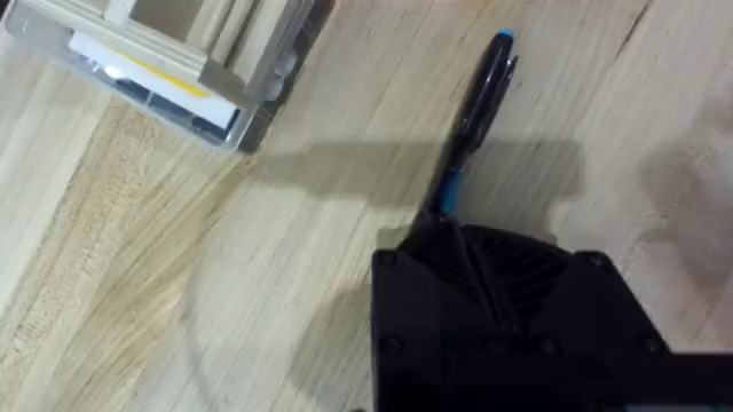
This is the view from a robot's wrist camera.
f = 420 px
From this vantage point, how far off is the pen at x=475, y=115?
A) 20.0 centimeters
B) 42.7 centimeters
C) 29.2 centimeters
A
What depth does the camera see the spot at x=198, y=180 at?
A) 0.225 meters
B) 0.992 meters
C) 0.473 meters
A
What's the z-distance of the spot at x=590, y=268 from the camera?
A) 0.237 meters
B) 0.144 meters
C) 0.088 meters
B
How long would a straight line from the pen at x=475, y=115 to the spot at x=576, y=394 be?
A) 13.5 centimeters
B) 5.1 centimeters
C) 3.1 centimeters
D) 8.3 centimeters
A
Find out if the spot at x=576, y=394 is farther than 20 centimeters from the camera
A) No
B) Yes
A
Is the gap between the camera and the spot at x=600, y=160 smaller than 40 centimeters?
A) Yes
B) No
A
